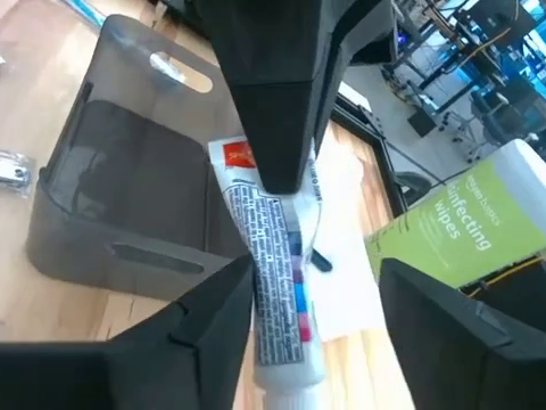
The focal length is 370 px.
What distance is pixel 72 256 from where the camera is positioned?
20.6cm

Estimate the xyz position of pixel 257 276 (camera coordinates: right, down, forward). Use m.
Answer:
(-0.004, 0.021, 0.107)

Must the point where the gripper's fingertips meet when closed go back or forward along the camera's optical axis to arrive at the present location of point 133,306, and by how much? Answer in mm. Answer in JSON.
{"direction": "forward", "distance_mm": 144}

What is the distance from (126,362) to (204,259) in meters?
0.177

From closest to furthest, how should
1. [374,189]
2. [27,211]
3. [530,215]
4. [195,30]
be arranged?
[27,211] < [530,215] < [195,30] < [374,189]

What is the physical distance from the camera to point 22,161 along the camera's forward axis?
0.860 ft

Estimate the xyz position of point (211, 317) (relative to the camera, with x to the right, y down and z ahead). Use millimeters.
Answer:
(-11, 21, 68)

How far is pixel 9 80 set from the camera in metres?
0.293

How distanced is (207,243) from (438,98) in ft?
15.907

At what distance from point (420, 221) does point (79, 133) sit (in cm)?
33.5

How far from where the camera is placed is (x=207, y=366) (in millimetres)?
64

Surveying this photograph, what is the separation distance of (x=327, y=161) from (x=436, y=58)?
4710mm

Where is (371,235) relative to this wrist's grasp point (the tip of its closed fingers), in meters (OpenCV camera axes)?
(0.108, 0.019, 0.348)

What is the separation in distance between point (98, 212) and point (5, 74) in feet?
0.438

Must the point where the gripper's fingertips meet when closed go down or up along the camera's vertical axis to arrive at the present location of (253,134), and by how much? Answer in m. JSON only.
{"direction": "up", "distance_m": 0.039}

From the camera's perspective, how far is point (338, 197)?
1.372ft

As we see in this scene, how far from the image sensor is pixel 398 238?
1.339ft

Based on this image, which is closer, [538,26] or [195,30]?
[195,30]

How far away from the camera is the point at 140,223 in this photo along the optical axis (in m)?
0.292

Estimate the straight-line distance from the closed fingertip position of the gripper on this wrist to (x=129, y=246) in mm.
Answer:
127

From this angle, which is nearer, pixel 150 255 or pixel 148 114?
pixel 150 255

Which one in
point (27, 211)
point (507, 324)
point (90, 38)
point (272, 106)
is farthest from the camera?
point (90, 38)

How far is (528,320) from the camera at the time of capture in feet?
6.567

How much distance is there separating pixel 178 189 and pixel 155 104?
8.5 centimetres

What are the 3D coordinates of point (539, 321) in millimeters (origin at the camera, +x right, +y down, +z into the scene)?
(1485, 649, 1960)

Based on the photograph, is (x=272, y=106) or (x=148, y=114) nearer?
(x=272, y=106)

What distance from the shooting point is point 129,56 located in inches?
12.14
